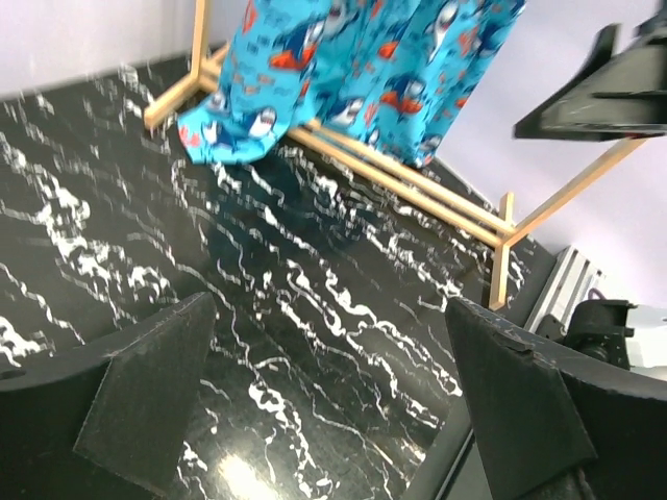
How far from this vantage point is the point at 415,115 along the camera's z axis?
0.634 meters

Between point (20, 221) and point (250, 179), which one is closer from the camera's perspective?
point (20, 221)

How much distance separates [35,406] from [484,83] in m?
0.824

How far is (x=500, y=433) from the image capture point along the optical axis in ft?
0.337

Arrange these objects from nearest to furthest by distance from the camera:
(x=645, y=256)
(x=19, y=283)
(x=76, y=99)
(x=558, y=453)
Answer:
1. (x=558, y=453)
2. (x=19, y=283)
3. (x=76, y=99)
4. (x=645, y=256)

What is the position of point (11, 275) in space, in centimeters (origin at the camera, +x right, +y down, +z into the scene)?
(-33.8, 2.3, 42.0)

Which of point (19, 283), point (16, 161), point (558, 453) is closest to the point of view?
point (558, 453)

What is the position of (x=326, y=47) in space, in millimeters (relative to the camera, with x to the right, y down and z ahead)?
(-12, -296, 578)

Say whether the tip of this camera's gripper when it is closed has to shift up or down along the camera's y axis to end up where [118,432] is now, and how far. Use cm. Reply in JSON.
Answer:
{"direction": "down", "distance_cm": 1.8}

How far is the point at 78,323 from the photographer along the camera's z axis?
1.372ft

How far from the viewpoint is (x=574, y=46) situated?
633 millimetres

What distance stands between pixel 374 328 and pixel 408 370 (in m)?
0.069

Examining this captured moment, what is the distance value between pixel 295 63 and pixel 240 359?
37.2 cm

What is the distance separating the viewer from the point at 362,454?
0.450m

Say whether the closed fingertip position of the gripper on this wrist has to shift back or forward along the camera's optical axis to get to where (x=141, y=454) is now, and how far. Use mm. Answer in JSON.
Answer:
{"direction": "back", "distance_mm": 56}

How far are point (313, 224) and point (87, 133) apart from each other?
0.332m

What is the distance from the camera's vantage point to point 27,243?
44.3cm

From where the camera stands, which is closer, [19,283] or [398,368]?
[19,283]

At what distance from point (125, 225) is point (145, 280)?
0.081 meters

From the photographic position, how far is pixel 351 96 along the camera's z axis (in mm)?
584

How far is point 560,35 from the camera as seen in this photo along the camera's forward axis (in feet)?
2.092

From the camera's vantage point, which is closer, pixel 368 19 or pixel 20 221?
pixel 20 221

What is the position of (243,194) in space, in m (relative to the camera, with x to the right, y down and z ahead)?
(-0.132, -0.086, 0.587)

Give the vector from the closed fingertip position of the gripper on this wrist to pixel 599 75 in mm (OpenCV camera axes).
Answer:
(195, -149, 143)

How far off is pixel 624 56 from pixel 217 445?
478mm

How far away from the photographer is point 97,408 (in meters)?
0.075

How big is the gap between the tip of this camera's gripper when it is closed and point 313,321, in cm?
37.5
